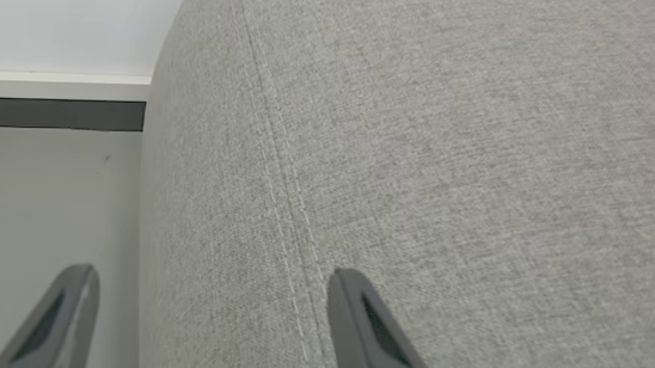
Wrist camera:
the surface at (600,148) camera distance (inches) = 7.1
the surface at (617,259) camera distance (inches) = 6.0
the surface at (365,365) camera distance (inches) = 3.4
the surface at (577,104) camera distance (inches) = 7.7
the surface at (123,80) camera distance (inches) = 24.4
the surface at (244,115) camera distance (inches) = 8.5
